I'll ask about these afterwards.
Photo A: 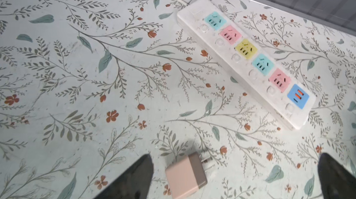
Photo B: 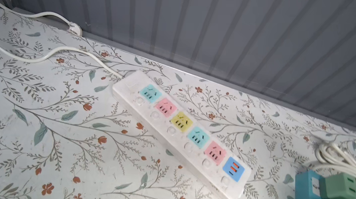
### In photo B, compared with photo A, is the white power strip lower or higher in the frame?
Lower

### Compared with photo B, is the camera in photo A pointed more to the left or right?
Left

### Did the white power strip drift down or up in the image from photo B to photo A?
Up

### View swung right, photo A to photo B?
Yes

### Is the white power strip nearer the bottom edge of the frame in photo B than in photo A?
Yes

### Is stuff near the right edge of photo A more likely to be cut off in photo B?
No

